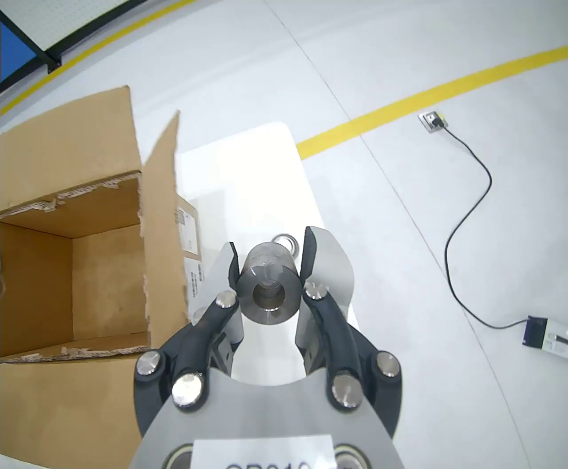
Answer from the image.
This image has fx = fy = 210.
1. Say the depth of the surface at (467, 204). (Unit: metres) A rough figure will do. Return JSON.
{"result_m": 0.89}
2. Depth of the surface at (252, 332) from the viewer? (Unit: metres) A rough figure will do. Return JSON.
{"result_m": 0.38}
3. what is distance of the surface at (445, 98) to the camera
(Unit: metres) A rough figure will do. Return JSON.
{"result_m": 1.02}
